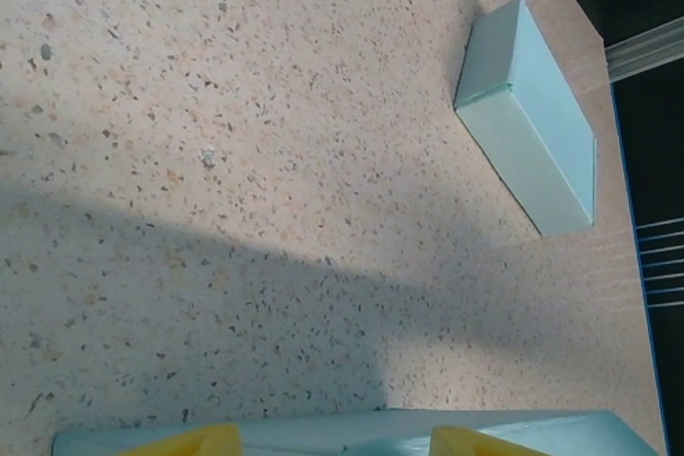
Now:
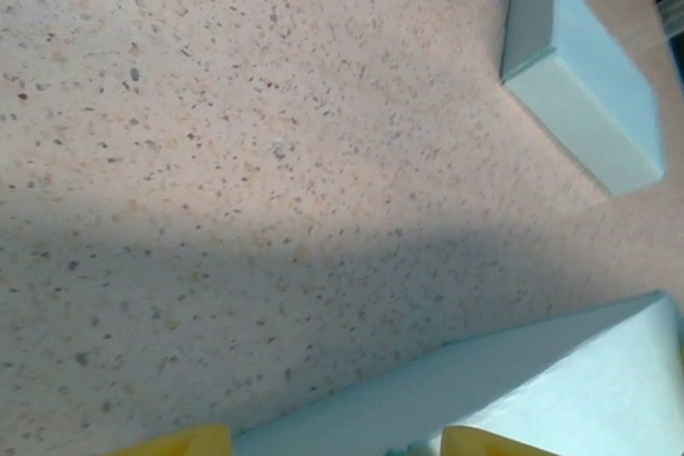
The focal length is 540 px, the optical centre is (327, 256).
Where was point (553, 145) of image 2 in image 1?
[494, 179]
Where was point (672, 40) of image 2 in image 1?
[614, 84]
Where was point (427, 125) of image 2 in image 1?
[373, 145]
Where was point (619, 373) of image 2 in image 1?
out of view
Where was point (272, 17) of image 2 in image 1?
[222, 6]
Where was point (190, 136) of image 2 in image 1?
[105, 132]
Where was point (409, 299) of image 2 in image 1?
[330, 333]
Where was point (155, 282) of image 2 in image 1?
[39, 304]
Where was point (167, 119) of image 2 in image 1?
[80, 110]
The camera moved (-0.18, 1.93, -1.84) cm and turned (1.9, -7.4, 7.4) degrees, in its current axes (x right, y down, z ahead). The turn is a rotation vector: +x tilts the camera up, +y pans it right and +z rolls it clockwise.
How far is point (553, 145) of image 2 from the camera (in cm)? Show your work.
In image 1: (494, 179)
Lens distortion: small
With the camera's turn undone = (494, 179) rotated by (-1.9, 7.4, -7.4) degrees = (562, 167)
Parallax in y = 167 − 145 = 22 px
Pixels from centre = 167 − 256 = -89 px
Depth = (focal length × move down − pixels from centre × move ahead) / parallax = (540 × 1.93 − (-89) × (-1.84)) / 22 = (1042.2 − 163.76) / 22 = 878.44 / 22 = 39.9 cm
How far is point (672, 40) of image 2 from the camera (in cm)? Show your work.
In image 1: (614, 84)
Lens distortion: small
With the camera's turn undone = (614, 84) rotated by (-1.9, 7.4, -7.4) degrees = (680, 48)
Parallax in x = 680 − 672 = 8 px, too small to triangulate
Depth ≈ 77.0 cm
